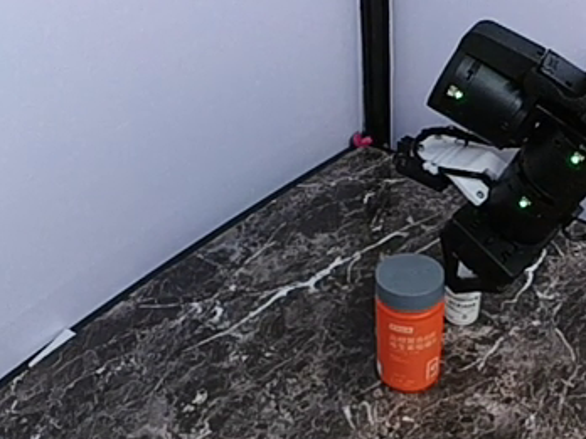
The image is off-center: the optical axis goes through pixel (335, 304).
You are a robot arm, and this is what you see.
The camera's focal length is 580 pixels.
Give three numbers, x, y, z, in centimetres: the position of the orange bottle relative to the camera, with axes x right, y down, z forward.

(5.3, -2.0, 42.1)

